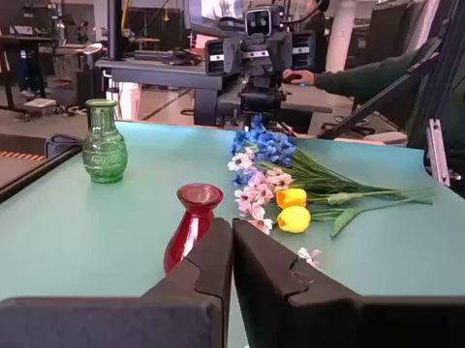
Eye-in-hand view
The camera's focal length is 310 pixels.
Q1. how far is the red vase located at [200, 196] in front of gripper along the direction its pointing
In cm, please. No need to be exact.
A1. around 18 cm

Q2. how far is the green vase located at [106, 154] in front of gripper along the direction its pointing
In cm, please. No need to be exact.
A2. around 40 cm

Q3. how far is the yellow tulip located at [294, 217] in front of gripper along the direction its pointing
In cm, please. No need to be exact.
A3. around 28 cm

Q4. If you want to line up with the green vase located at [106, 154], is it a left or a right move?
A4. left

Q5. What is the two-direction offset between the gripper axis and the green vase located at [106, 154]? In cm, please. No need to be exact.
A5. left 17 cm, down 9 cm

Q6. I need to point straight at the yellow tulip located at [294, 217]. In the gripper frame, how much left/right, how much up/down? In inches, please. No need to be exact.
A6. right 4 in, down 5 in

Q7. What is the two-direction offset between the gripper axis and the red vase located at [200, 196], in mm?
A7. left 15 mm, down 65 mm

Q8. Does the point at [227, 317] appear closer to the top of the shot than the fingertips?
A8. no

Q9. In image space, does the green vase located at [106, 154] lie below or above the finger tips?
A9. above

